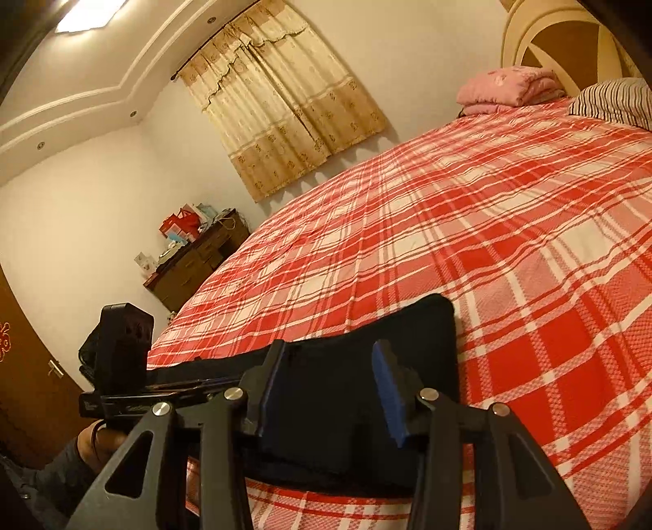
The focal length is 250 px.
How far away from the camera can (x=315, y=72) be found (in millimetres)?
1586

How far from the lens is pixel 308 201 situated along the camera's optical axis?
108.1 cm

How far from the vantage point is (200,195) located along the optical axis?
256.2cm

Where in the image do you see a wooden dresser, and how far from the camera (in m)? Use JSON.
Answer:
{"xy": [196, 261], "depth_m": 1.944}

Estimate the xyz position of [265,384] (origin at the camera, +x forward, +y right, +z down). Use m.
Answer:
(0.084, -0.023, 0.037)

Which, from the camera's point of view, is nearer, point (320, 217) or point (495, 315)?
point (495, 315)

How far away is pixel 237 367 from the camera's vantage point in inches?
11.36

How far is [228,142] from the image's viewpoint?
209.7cm

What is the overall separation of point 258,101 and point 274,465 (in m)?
2.515

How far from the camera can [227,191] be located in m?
2.479

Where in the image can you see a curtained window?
(281,98)

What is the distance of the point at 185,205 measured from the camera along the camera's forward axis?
7.655ft

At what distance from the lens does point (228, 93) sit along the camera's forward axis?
1.788m

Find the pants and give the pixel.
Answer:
(408, 338)

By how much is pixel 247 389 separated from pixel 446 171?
531 mm

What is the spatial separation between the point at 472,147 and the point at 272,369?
2.174ft

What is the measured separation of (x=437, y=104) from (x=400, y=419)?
2.324 m

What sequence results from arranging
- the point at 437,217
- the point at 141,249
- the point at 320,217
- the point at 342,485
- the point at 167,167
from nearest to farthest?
the point at 342,485 < the point at 437,217 < the point at 320,217 < the point at 141,249 < the point at 167,167

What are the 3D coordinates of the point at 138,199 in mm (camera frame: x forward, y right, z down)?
(2031, -2044, -884)

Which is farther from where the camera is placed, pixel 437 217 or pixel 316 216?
pixel 316 216
